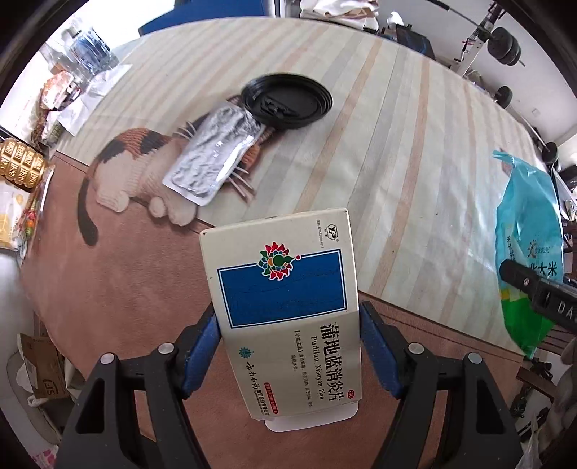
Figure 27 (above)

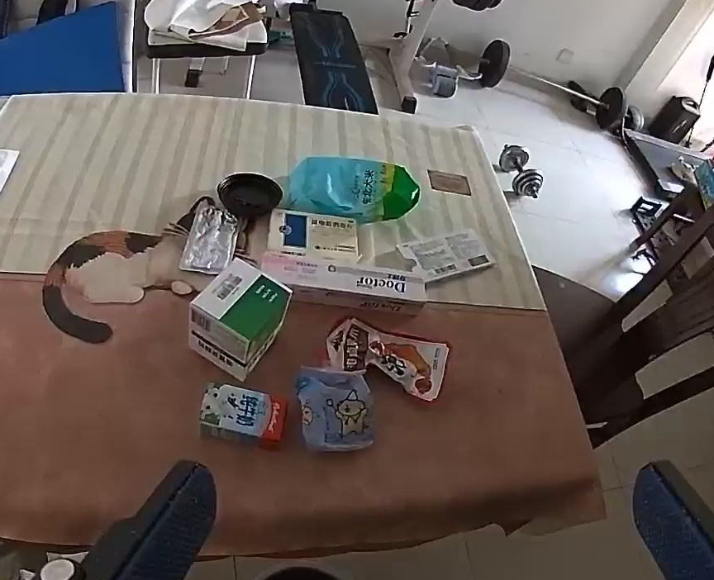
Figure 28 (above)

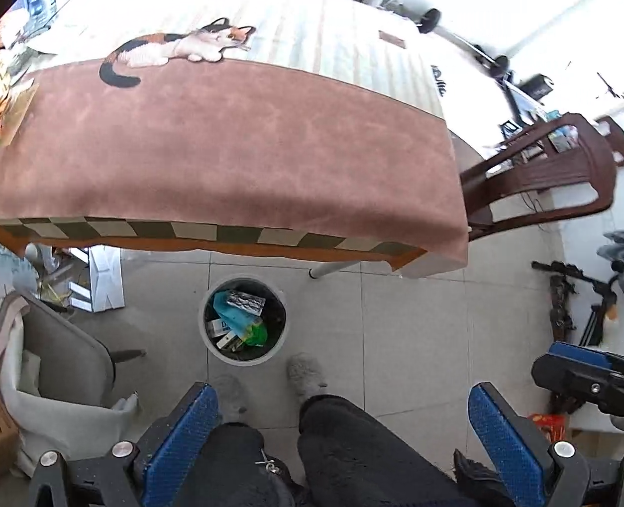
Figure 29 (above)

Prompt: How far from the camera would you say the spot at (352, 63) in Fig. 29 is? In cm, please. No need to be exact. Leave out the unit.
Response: 51

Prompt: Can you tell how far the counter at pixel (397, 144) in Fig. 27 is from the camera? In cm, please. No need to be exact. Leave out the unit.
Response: 21

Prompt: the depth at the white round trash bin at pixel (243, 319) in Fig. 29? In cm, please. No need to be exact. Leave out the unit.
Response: 78

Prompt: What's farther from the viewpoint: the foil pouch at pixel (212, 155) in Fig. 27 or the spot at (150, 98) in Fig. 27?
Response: spot at (150, 98) in Fig. 27

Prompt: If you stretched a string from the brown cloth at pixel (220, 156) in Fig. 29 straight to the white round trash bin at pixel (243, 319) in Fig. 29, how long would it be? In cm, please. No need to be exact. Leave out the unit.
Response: 51

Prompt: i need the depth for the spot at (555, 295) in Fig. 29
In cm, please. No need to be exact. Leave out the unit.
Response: 154

